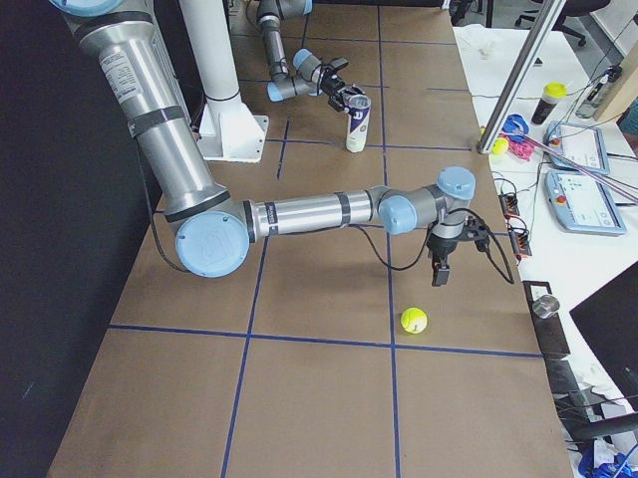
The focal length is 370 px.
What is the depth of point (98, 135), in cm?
103.9
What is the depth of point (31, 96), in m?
0.788
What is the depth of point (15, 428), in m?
0.847
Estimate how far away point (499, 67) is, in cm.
197.2
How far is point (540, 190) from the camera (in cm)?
146.6
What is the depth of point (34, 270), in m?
0.856
